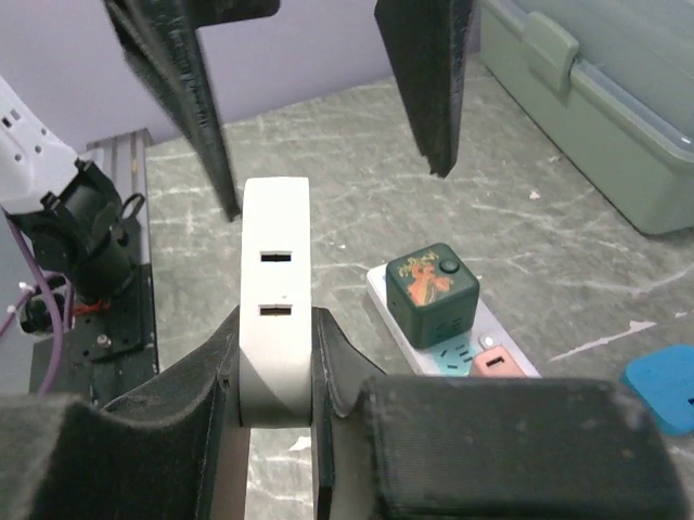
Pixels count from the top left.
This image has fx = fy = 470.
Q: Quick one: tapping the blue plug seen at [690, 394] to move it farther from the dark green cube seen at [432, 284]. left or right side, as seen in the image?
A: left
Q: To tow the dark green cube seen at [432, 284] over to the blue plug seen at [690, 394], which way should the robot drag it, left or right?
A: right
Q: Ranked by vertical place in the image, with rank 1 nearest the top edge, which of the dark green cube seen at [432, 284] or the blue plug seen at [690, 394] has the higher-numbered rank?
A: the blue plug
